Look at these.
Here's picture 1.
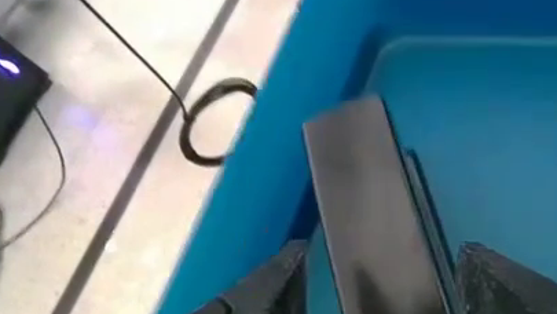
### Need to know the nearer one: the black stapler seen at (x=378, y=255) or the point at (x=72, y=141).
black stapler seen at (x=378, y=255)

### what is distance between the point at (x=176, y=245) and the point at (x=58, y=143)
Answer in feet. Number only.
2.7

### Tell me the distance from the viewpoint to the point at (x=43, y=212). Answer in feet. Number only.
5.5

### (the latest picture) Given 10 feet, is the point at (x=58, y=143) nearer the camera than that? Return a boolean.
True

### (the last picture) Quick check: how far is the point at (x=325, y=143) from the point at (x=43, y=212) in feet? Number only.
5.8

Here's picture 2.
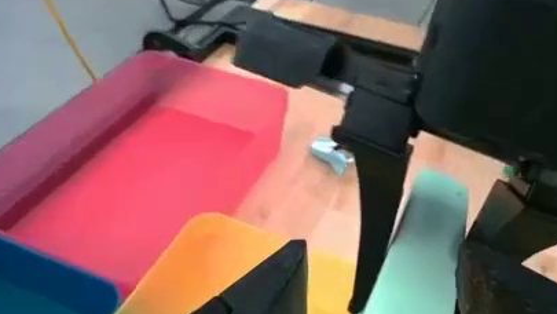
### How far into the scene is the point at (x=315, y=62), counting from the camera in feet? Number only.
0.5

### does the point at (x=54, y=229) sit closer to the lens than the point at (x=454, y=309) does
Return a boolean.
False

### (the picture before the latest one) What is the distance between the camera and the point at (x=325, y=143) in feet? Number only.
0.5

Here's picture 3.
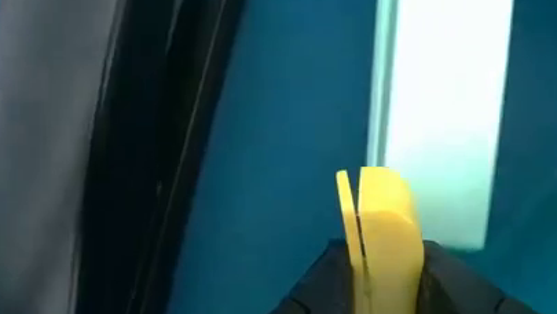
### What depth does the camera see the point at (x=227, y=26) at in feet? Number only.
0.5

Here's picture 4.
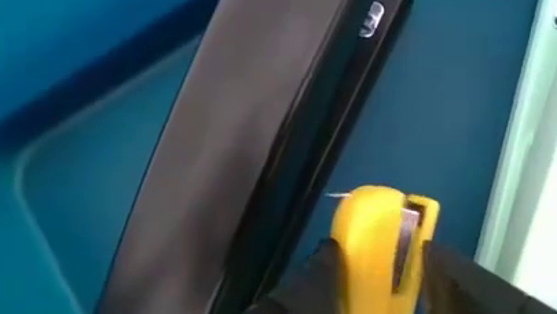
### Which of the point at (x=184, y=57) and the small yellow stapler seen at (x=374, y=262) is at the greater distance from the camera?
point at (x=184, y=57)

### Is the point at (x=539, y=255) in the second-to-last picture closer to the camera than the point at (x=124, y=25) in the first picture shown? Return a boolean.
True

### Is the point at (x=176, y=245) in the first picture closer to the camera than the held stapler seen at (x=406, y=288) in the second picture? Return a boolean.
False

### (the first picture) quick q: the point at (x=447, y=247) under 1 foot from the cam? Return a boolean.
True

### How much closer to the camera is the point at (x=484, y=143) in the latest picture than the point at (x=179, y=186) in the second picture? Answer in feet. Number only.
1.0

